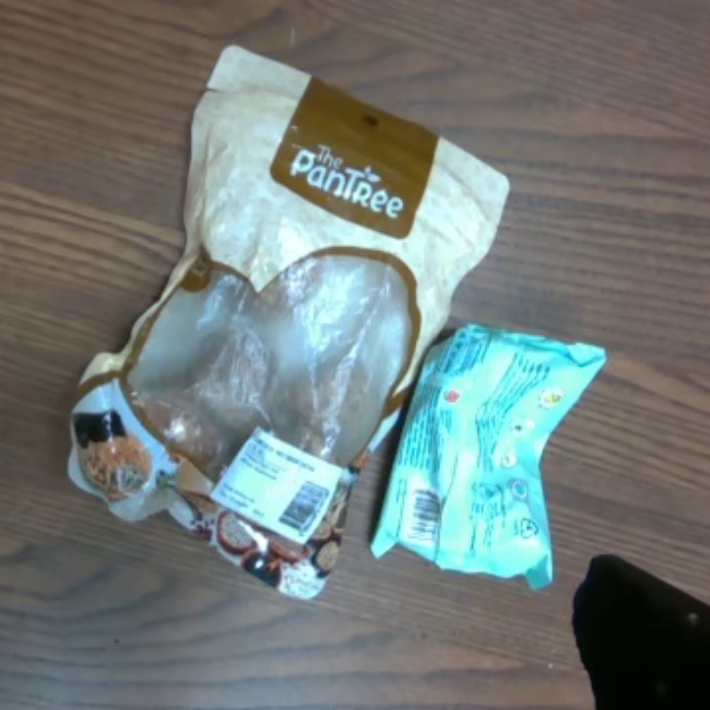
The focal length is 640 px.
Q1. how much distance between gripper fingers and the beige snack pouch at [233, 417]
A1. 7.1 inches.

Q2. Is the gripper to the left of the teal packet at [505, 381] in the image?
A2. Yes.

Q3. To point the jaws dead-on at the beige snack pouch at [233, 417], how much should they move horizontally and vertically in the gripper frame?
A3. Left by 0.6 inches / down by 2.8 inches.

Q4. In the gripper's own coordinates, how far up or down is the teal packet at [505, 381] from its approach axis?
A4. Down by 2.5 inches.

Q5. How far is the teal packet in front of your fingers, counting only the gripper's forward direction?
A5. 7.1 inches.

